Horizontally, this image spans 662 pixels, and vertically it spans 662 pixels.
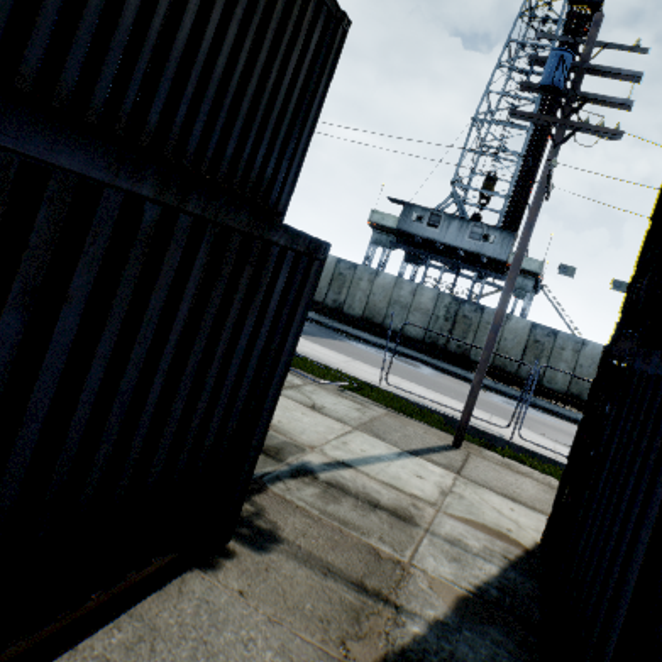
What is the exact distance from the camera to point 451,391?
20.6 m

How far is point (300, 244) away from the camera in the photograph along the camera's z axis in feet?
15.4

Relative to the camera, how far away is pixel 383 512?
7.40 meters

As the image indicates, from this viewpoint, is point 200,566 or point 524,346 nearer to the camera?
point 200,566

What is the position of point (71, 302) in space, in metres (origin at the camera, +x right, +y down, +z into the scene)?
(-1.27, -0.16, 2.72)

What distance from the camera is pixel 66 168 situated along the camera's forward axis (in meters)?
2.37

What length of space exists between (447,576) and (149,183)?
5383mm

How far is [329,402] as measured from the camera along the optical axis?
12079 mm

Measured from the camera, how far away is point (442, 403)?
1539 cm

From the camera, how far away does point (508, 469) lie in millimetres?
11581

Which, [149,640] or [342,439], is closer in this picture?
[149,640]

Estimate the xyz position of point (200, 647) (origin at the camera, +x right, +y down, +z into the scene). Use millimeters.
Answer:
(-896, 2164, 4143)

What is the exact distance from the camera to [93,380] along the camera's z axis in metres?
3.08

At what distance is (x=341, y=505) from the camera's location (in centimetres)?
717

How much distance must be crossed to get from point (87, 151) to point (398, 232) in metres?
31.9

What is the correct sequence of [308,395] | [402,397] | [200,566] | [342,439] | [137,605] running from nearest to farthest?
1. [137,605]
2. [200,566]
3. [342,439]
4. [308,395]
5. [402,397]

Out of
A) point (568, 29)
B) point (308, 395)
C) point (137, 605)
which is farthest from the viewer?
point (568, 29)

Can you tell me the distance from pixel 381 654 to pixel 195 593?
5.13 feet

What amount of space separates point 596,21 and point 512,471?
32.0ft

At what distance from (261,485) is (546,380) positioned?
74.8 feet

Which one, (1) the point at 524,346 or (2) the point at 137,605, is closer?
(2) the point at 137,605

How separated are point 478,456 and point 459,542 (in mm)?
4781

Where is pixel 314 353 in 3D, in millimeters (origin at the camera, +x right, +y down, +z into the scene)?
(-507, 607, 17604)
